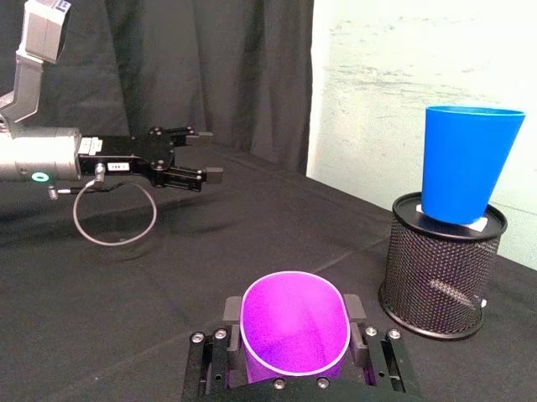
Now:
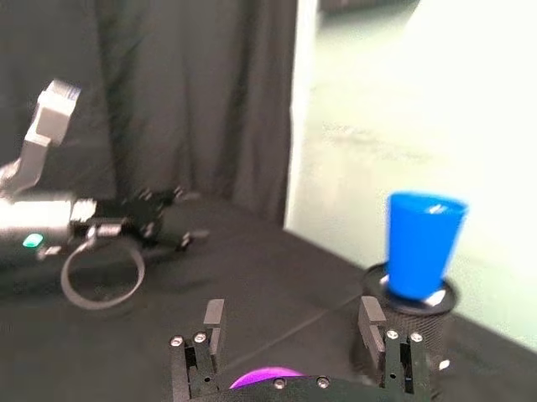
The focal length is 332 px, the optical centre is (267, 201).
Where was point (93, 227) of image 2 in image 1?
[101, 162]
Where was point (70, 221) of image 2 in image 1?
[78, 155]
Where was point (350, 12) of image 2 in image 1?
out of view
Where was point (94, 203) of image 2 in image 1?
[100, 139]
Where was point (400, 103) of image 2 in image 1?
[434, 34]
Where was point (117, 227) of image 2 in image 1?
[127, 163]
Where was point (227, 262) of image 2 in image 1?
[246, 207]
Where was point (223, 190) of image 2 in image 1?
[241, 143]
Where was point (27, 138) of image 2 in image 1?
[18, 57]
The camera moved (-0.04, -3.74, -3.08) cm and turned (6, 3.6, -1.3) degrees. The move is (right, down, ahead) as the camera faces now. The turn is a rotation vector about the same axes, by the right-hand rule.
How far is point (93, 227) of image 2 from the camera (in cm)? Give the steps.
Match in image 1: (101, 162)
Lens distortion: small
Without the rotation = (101, 162) rotated by (-6, -3.6, 1.3) degrees = (76, 192)
Shift in y = 192 - 227 = -35 px
Pixels from centre = 192 - 201 = -9 px
Depth = (focal length × move down - pixels from centre × move ahead) / shift = (332 × (-3.74) - (-9) × (-3.08)) / (-35) = (-1241.68 - 27.72) / (-35) = -1269.4 / (-35) = 36.3 cm
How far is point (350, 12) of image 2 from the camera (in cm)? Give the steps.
Match in image 1: out of view, so can't triangulate
Estimated depth ≈ 81.0 cm
